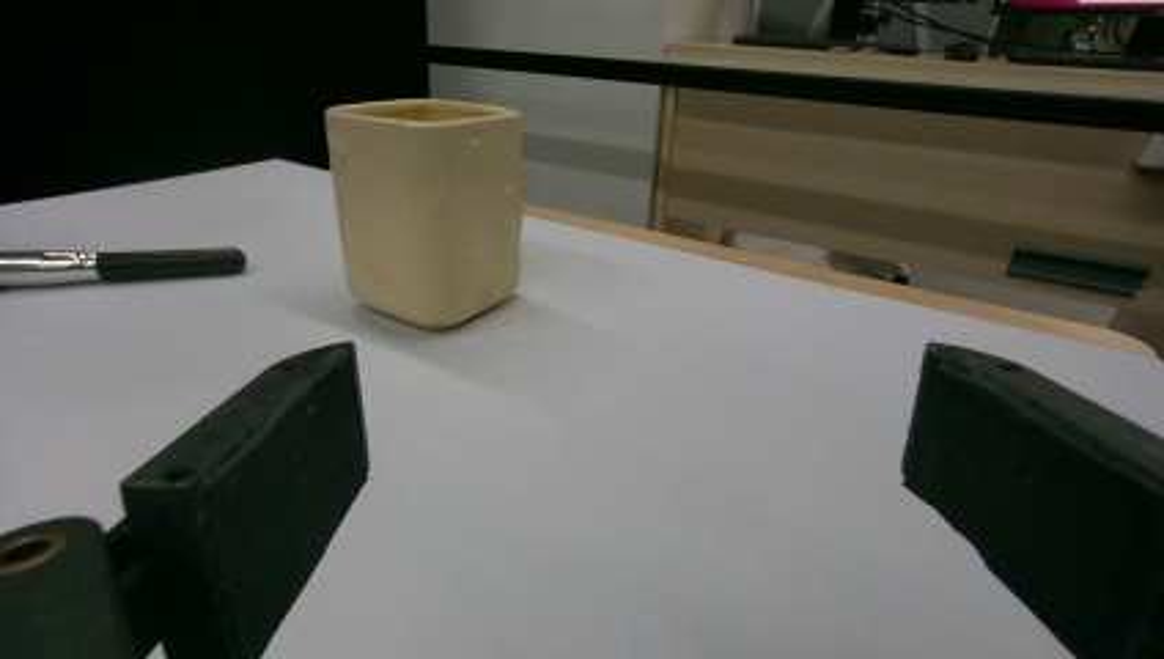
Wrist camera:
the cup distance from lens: 0.274 m
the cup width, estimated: 0.096 m
